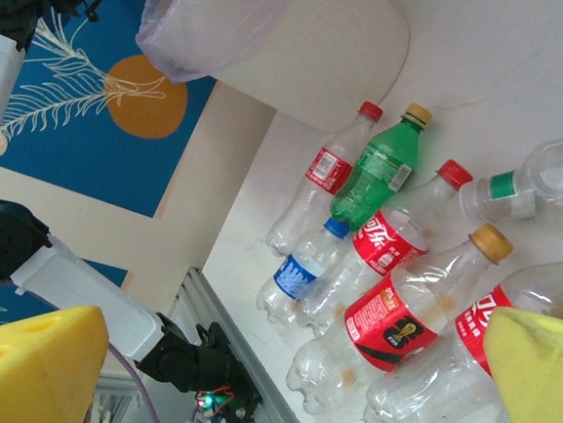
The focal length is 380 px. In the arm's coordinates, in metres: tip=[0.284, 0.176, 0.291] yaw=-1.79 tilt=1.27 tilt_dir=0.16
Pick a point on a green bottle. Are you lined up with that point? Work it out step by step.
Green bottle: at (386, 163)
Going straight down, the gripper lands: right of the picture
Error right in the picture ≈ -0.113 m
Error up in the picture ≈ 0.243 m
Picture right, in the arm's axes = (cos(yaw), sin(yaw)) = (cos(-1.79), sin(-1.79)) = (-0.217, -0.976)
Picture up, in the arm's axes = (-sin(yaw), cos(yaw)) = (0.976, -0.217)
Move = error right · picture right + error up · picture up = -0.113 · (-0.217, -0.976) + 0.243 · (0.976, -0.217) = (0.262, 0.058) m
Target = tip + move = (0.284, 0.176) + (0.262, 0.058) = (0.546, 0.234) m
Length of the move = √(0.262² + 0.058²) = 0.268 m
Lined up (within 0.02 m)? 0.268 ≥ 0.02, so no
